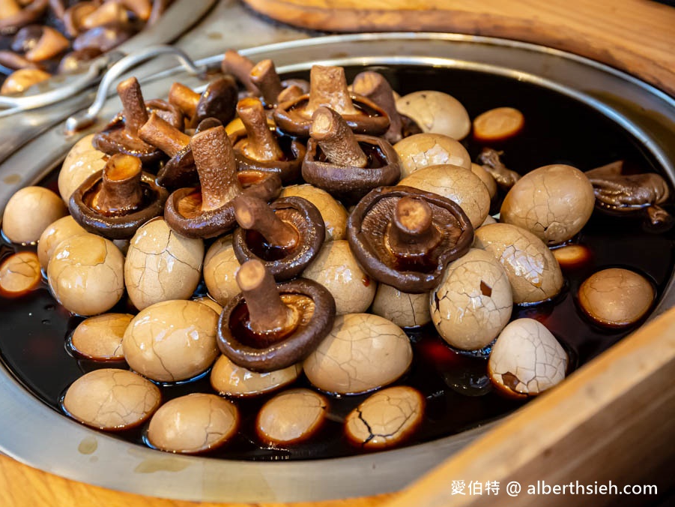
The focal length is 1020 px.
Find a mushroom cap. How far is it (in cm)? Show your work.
Location: (380, 249)
Endpoints: (347, 233), (470, 243)
Size in the image = sqrt((470 - 347)^2 + (243 - 233)^2) = 123 px
Physical size: about 6.0 cm
Depth = focal length * physical size / size in the image = 1020 * 6.0 / 123 = 49.8 cm
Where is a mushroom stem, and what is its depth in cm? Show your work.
Location: (216, 167)
Endpoints: (209, 128), (221, 205)
Size in the image = sqrt((221 - 209)^2 + (205 - 128)^2) = 78 px
Physical size: about 3.9 cm
Depth = focal length * physical size / size in the image = 1020 * 3.9 / 78 = 51.0 cm
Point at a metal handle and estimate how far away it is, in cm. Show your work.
Location: (117, 73)
Endpoints: (65, 121), (178, 49)
Size in the image = sqrt((178 - 65)^2 + (121 - 49)^2) = 134 px
Physical size: about 9.1 cm
Depth = focal length * physical size / size in the image = 1020 * 9.1 / 134 = 69.3 cm
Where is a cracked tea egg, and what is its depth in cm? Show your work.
Location: (359, 355)
Endpoints: (304, 373), (408, 339)
Size in the image = sqrt((408 - 304)^2 + (373 - 339)^2) = 109 px
Physical size: about 5.2 cm
Depth = focal length * physical size / size in the image = 1020 * 5.2 / 109 = 48.7 cm
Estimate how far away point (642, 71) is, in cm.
64.3
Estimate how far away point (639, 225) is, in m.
0.56
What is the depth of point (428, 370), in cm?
49.7
